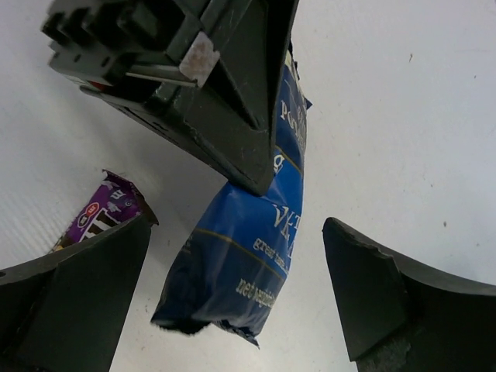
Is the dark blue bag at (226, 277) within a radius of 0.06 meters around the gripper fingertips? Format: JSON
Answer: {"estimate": true}
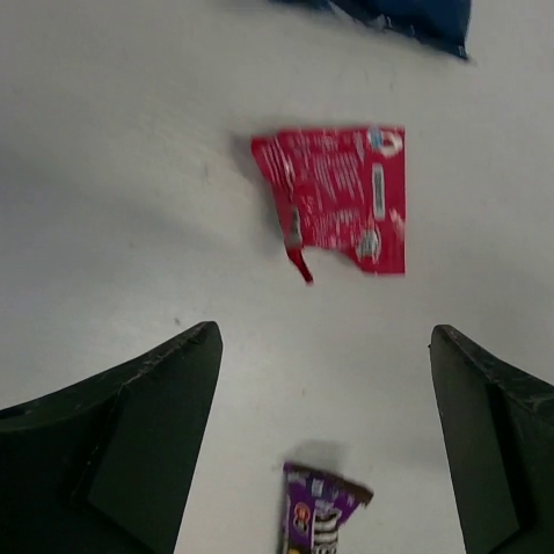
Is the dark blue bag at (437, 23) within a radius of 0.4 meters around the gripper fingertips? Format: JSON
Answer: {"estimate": true}
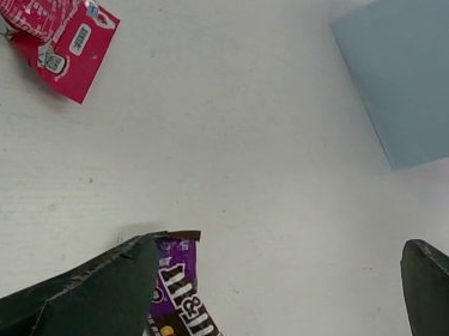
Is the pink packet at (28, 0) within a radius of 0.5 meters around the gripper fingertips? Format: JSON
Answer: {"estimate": true}
